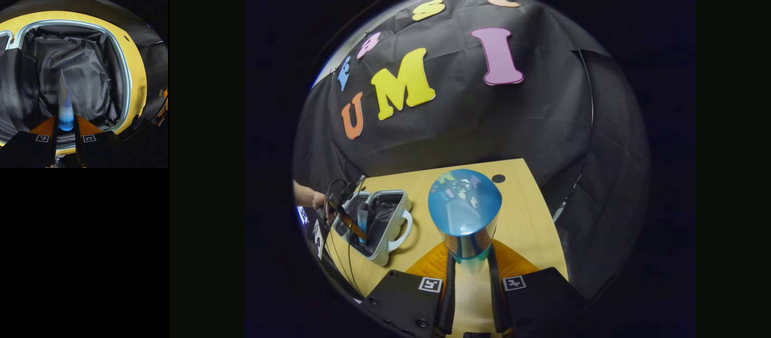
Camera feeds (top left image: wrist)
Seen from the camera, the open suitcase at (x=126, y=76) lies at a depth of 16 cm.
From the spot at pixel (x=75, y=30) to the open suitcase at (x=126, y=76) it is 18 cm.
The estimated distance from the spot at pixel (x=27, y=83) to the spot at pixel (x=20, y=84) is 2 cm.
The camera sees the spot at pixel (x=27, y=83) at a depth of 9 cm.
The spot at pixel (x=73, y=30) sits 14 cm from the camera.
